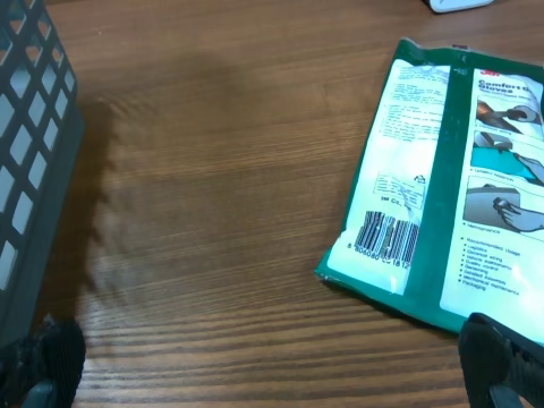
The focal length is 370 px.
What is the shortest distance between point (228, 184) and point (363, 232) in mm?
115

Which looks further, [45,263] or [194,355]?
[45,263]

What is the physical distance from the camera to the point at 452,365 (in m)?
0.201

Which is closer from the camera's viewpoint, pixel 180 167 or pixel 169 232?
pixel 169 232

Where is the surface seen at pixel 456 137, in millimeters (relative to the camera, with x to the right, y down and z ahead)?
(141, -51, 279)

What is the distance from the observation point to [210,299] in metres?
0.238

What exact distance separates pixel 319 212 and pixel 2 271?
201 millimetres

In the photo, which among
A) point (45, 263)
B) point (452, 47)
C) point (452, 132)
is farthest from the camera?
point (452, 47)

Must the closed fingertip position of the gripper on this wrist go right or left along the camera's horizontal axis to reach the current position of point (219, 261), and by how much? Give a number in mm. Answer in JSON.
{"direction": "left", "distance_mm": 36}

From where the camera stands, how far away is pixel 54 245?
0.900ft

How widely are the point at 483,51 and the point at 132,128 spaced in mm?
361

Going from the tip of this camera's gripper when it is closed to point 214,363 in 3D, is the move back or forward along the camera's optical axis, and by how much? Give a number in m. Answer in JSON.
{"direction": "forward", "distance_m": 0.119}

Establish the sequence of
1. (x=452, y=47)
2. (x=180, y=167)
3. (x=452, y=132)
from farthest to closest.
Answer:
(x=452, y=47) > (x=180, y=167) > (x=452, y=132)

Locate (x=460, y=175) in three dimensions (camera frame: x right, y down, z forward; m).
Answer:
(0.133, -0.020, 0.257)

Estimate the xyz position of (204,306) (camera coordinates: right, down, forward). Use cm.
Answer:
(-4.3, 6.6, 23.5)

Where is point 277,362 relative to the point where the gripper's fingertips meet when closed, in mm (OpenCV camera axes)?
(3, 57, 116)

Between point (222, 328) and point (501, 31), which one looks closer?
point (222, 328)

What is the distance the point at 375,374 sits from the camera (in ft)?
0.664

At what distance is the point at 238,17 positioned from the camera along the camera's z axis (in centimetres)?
46.2

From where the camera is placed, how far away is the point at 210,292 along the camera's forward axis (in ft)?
0.790

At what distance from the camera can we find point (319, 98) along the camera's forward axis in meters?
0.351

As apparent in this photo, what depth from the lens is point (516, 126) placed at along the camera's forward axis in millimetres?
282

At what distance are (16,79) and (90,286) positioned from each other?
5.55 inches

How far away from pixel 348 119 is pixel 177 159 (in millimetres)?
155

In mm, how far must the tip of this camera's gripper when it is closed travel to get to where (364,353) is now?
136

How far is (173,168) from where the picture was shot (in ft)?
1.024

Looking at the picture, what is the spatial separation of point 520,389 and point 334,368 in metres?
0.148
